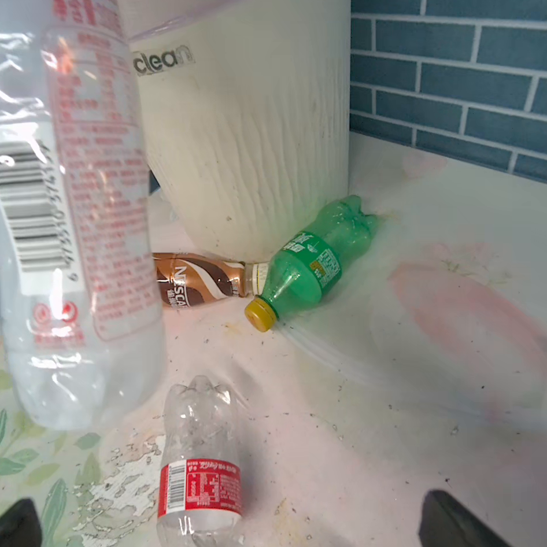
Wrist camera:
Can you estimate how wide the green bottle @ <306, 266> actually is, in centimetres? Just the number.
5.8
What is the depth value of the green bottle @ <306, 266>, in centimetres? Just the number.
36.8
How big is the green bottle @ <306, 266> along its longest side, in centimetres? Just the number.
15.7
Ranking the white plastic bottle @ <40, 81> and the brown Nescafe bottle @ <199, 281> by distance from the camera, which comes out farther?
brown Nescafe bottle
